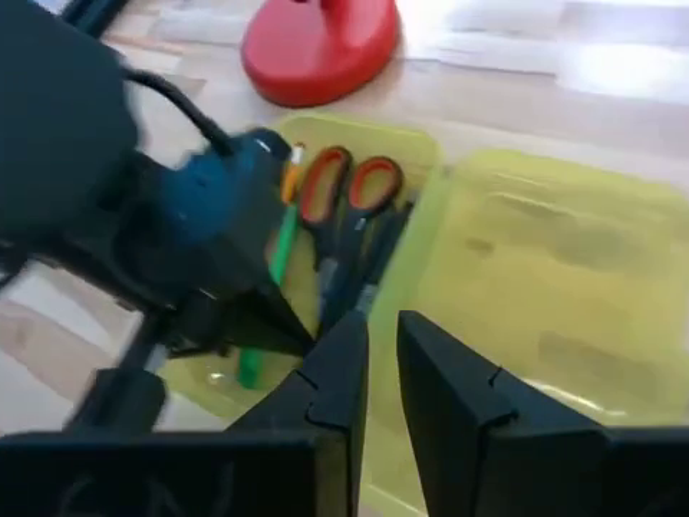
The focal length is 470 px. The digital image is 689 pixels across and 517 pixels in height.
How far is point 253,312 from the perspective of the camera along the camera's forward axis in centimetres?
26.2

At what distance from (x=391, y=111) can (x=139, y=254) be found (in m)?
0.247

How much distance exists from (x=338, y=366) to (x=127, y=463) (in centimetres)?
4.5

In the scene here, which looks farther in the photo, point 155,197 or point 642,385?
point 642,385

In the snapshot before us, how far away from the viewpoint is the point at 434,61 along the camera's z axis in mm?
389

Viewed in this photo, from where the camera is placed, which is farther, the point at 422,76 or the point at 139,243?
the point at 422,76

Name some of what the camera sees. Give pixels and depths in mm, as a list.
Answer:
- translucent yellow-green supply box [412, 150]: 358 mm
- lid [579, 289]: 276 mm

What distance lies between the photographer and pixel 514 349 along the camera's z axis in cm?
27.3

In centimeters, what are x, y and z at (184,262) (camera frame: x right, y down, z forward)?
(-7.0, 0.2, 20.4)

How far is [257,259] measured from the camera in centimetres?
20.1

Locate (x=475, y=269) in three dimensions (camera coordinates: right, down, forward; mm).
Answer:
(85, 7, 302)

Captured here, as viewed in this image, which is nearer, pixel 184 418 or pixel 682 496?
pixel 682 496

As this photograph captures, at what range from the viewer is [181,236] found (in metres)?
0.191

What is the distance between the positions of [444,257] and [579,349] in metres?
0.098

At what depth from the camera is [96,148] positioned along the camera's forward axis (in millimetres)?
142

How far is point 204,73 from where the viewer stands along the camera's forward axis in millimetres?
478

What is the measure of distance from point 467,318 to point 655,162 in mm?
156

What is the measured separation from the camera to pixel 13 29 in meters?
0.124
